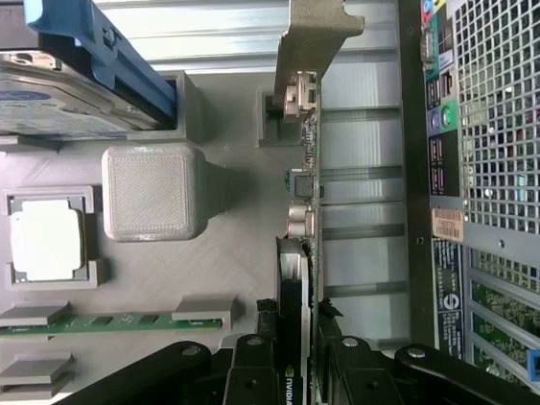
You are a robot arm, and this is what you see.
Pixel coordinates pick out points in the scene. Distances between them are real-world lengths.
distance between point (44, 352) and point (483, 217) ... 27.9 centimetres
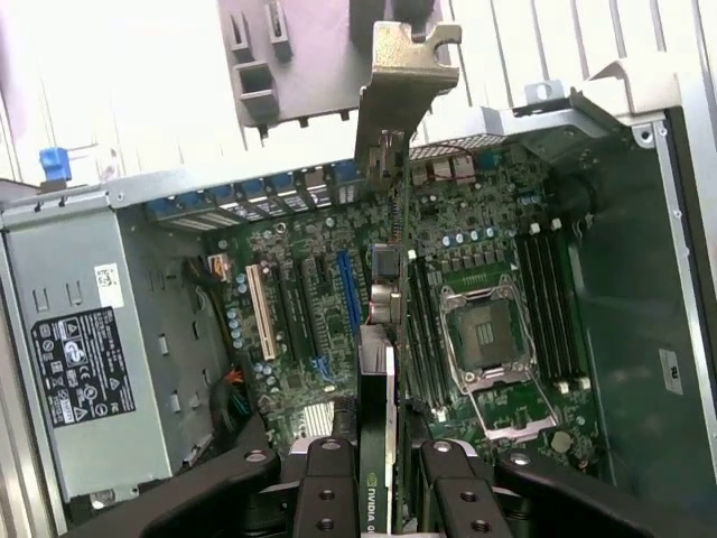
distance between point (132, 86) and point (62, 492) ... 34.9 centimetres
